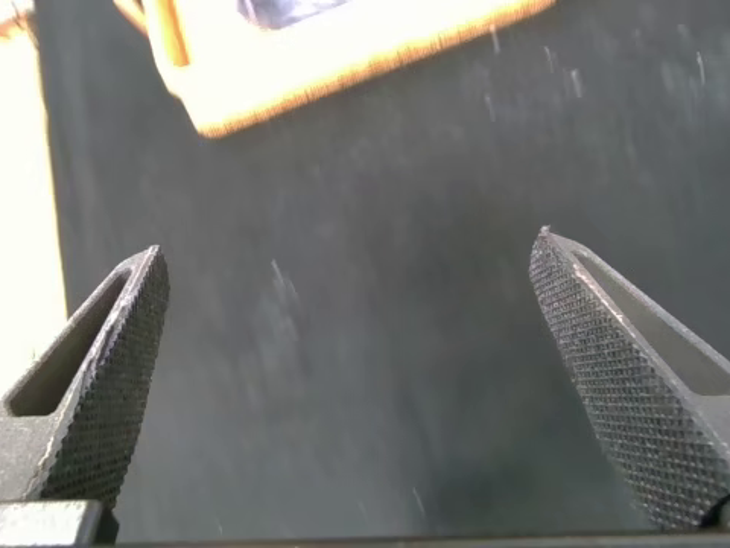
Seen from the camera, the spot at 596,143 lies at a depth of 0.46 metres.
The photo places the spot at 461,244 at a depth of 0.44 metres.
The depth of the basket at 335,61 is 0.47 metres.
The difference in camera distance, the spot at 92,274 minus the spot at 589,445, is 0.08 metres.
Of the spot at 165,363 and the spot at 272,127, the camera is closer to the spot at 165,363.
The direct distance between the spot at 50,449 and the basket at 335,61 works out to 0.47 metres.
